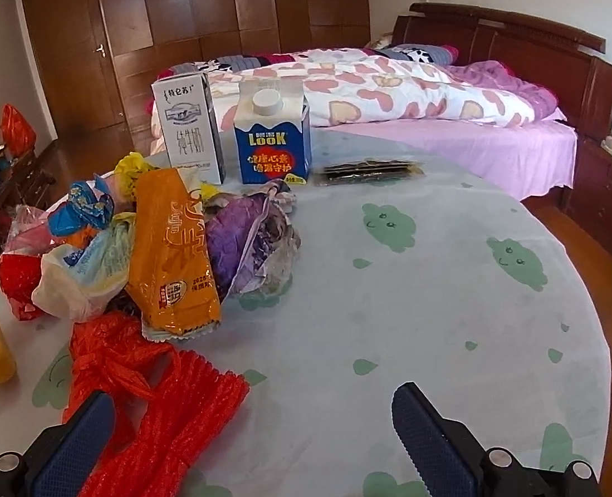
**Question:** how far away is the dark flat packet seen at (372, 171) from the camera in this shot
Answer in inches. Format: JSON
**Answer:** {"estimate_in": 14.4}

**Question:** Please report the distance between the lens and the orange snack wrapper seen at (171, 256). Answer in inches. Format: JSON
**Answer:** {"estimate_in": 6.8}

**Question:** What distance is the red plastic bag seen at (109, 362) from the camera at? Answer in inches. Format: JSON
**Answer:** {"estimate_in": 5.7}

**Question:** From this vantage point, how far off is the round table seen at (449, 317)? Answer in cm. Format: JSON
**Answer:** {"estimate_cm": 21.2}

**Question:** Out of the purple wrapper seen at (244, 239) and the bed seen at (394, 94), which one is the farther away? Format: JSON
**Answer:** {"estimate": "bed"}

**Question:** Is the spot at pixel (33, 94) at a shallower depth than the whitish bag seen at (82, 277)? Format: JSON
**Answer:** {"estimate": false}

